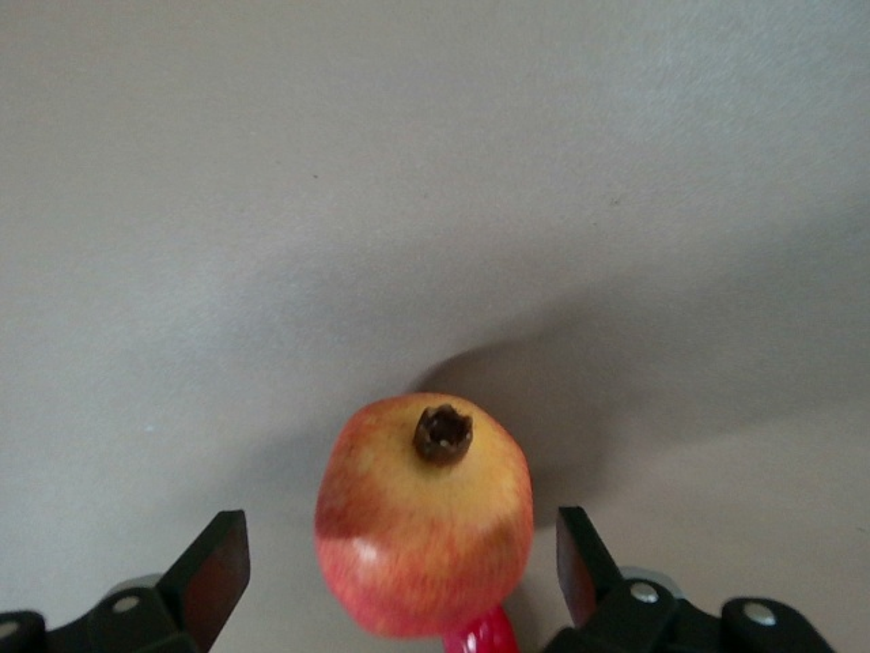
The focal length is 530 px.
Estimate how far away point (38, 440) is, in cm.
26.8
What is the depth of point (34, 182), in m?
0.23
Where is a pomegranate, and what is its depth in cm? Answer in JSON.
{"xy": [423, 514], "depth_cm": 15.1}
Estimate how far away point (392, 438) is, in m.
0.17
